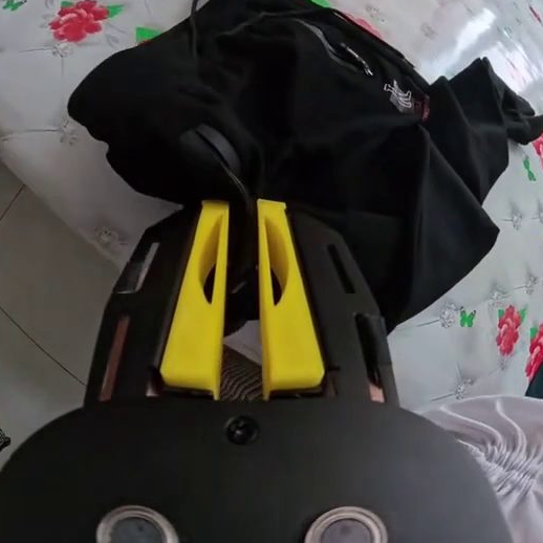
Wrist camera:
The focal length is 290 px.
Could you estimate how far the point at (439, 92) is from the camera?

In camera coordinates, the point at (439, 92) has a depth of 30.0 centimetres.

Camera distance of the point at (86, 21)?

The image puts the point at (86, 21) at a depth of 21.6 centimetres.

How far is the point at (384, 105) from where the picture was taken?

The point at (384, 105) is at a depth of 29.4 centimetres.

Hey, which is nearer the camera, the point at (44, 61) or the point at (459, 137)?

The nearer to the camera, of the point at (44, 61) and the point at (459, 137), is the point at (44, 61).

